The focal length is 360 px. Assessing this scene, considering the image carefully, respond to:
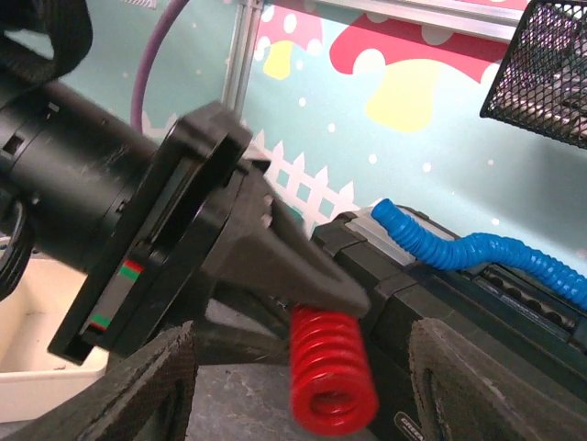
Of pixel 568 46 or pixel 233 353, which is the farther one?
pixel 568 46

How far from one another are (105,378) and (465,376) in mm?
65

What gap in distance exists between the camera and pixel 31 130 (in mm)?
113

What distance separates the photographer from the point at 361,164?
579mm

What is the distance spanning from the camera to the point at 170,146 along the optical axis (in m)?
0.103

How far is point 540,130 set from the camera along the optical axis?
0.848 feet

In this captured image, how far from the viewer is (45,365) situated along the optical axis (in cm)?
35.5

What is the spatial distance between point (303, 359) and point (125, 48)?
637 millimetres

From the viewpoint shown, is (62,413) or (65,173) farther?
(65,173)

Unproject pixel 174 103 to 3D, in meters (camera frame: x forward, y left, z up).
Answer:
(0.693, 0.227, 0.225)

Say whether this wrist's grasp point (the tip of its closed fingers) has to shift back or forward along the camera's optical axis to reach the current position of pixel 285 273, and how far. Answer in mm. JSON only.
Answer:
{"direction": "forward", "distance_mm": 30}

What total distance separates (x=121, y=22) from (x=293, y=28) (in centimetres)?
29.1

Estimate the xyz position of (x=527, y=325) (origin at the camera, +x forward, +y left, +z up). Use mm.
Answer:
(303, -204, -92)

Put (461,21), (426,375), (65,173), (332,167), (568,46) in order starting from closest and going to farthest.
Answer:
1. (426,375)
2. (65,173)
3. (568,46)
4. (461,21)
5. (332,167)

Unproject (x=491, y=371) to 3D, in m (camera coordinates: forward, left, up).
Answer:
(0.062, -0.035, -0.027)

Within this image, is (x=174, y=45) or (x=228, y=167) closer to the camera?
(x=228, y=167)

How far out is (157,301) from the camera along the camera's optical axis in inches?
4.56

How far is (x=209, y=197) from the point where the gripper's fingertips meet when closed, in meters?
0.052

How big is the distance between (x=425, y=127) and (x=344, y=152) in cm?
14.4

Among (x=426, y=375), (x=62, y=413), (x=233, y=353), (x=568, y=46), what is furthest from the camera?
(x=568, y=46)

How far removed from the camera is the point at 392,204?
337mm

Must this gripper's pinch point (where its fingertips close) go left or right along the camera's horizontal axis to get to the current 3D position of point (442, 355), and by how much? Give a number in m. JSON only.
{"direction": "right", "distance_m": 0.030}

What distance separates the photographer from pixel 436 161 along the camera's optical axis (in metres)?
0.492

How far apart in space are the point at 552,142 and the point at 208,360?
43.9cm

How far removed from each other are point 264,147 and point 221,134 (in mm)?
638

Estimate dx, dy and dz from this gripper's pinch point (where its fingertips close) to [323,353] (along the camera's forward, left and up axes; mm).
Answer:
(38, -11, -17)

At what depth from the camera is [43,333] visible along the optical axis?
15.11 inches
